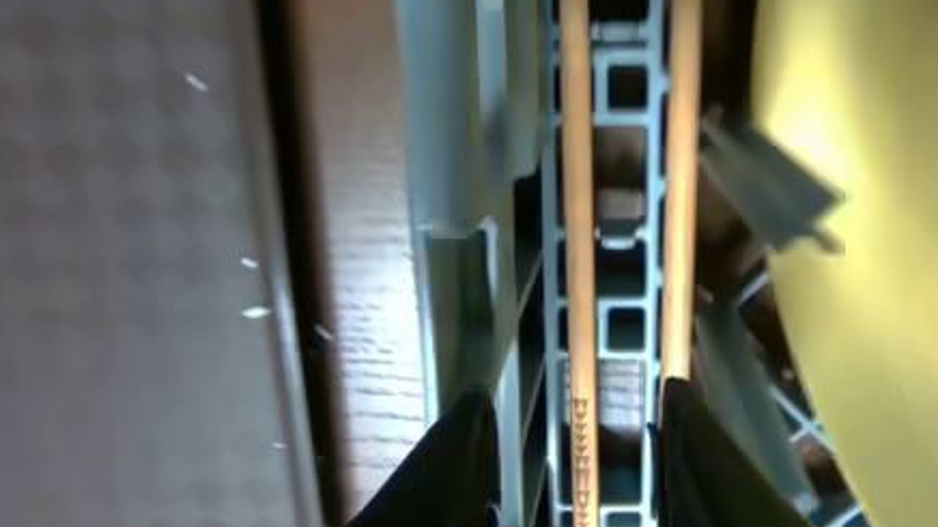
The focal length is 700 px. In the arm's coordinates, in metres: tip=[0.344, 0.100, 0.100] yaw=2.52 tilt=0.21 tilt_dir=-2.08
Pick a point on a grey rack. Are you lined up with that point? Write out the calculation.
Grey rack: at (431, 61)
Spot straight below the gripper: (573, 243)
Offset right in the picture ≈ -0.019 m
Offset up in the picture ≈ 0.050 m
Picture right, in the arm's axes = (cos(yaw), sin(yaw)) = (cos(2.52), sin(2.52)) = (-0.813, 0.582)
Picture up, in the arm's axes = (-sin(yaw), cos(yaw)) = (-0.582, -0.813)
Move = offset right * picture right + offset up * picture up = -0.019 * (-0.813, 0.582) + 0.050 * (-0.582, -0.813) = (-0.014, -0.052) m
Goal = tip + move = (0.344, 0.100) + (-0.014, -0.052) = (0.330, 0.048) m
Length of the move = sqrt((-0.014)^2 + (-0.052)^2) = 0.054 m
Lined up (within 0.02 m)? 0.054 >= 0.02, so no
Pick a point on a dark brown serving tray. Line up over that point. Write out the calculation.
Dark brown serving tray: at (57, 125)
Spot straight below the gripper: (573, 243)
Offset right in the picture ≈ -0.150 m
Offset up in the picture ≈ 0.028 m
Picture right, in the arm's axes = (cos(yaw), sin(yaw)) = (cos(2.52), sin(2.52)) = (-0.813, 0.582)
Picture up, in the arm's axes = (-sin(yaw), cos(yaw)) = (-0.582, -0.813)
Move = offset right * picture right + offset up * picture up = -0.150 * (-0.813, 0.582) + 0.028 * (-0.582, -0.813) = (0.106, -0.110) m
Goal = tip + move = (0.344, 0.100) + (0.106, -0.110) = (0.450, -0.010) m
Length of the move = sqrt(0.106^2 + (-0.110)^2) = 0.153 m
Lined up before the move (within 0.02 m)? 0.153 >= 0.02, so no
